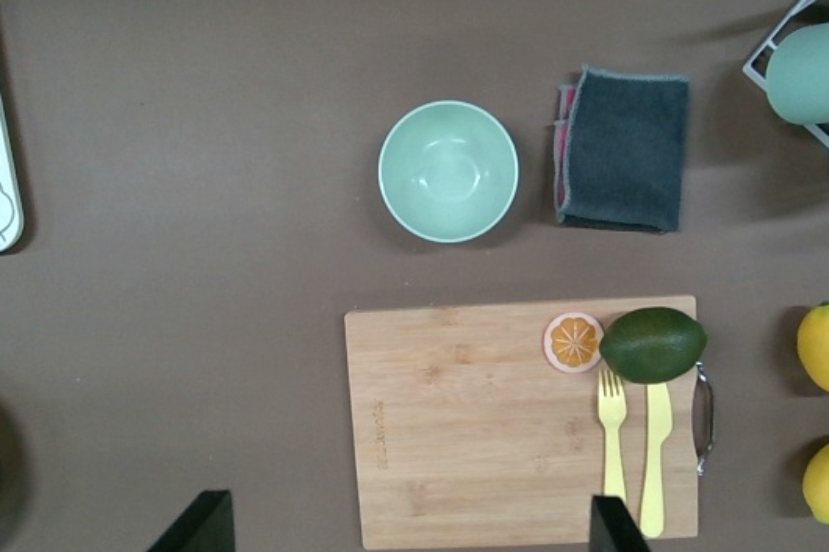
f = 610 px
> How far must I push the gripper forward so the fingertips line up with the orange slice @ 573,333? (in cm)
39.8
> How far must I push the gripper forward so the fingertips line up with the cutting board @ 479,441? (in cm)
40.5
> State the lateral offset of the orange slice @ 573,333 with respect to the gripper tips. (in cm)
right by 12.2
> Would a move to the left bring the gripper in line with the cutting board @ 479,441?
No.
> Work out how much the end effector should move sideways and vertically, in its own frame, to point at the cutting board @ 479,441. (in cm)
right by 3.6, then down by 13.5
